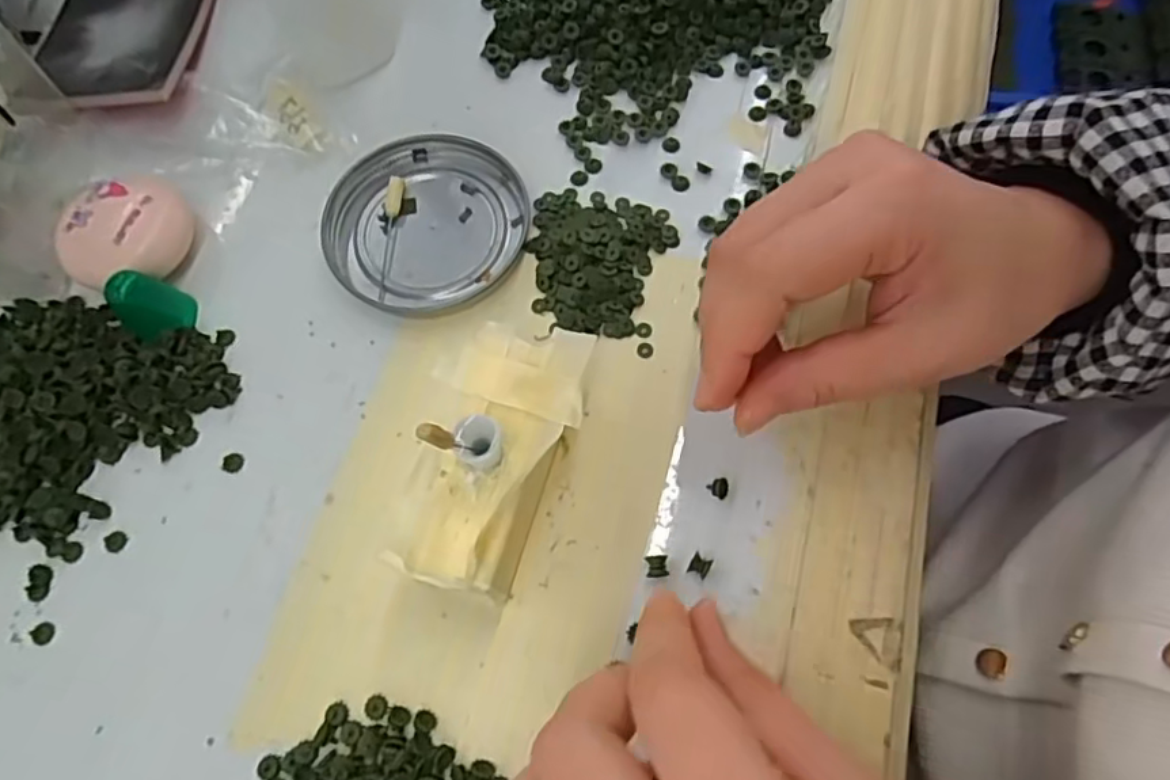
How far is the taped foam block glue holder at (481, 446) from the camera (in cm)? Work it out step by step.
Endpoints: (561, 333), (463, 593)
Actual size ≈ 9.0 cm
Apparent size = sqrt((561 - 463)^2 + (593 - 333)^2) = 278 px
Focal length ≈ 760 px
Depth = focal length * actual size / apparent size = 760 * 9.0 / 278 = 24.6 cm
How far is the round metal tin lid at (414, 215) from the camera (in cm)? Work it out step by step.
Endpoints: (319, 226), (531, 226)
Actual size ≈ 8.4 cm
Apparent size = 531 - 319 = 212 px
Depth = focal length * actual size / apparent size = 760 * 8.4 / 212 = 30.1 cm
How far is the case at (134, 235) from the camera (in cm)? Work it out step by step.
Endpoints: (54, 233), (197, 233)
Actual size ≈ 5.5 cm
Apparent size = 197 - 54 = 143 px
Depth = focal length * actual size / apparent size = 760 * 5.5 / 143 = 29.2 cm
